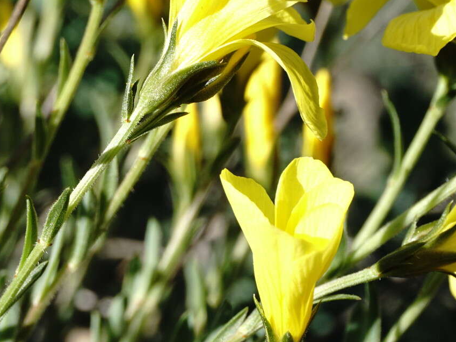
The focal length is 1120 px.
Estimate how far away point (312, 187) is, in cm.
21.5
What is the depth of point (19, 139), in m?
0.383
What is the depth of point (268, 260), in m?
0.208
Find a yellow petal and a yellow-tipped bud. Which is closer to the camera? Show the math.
Yellow petal: at (299, 85), depth ≈ 21.6 cm
Yellow-tipped bud: at (262, 120), depth ≈ 30.0 cm
Depths: 21.6 < 30.0
Answer: yellow petal
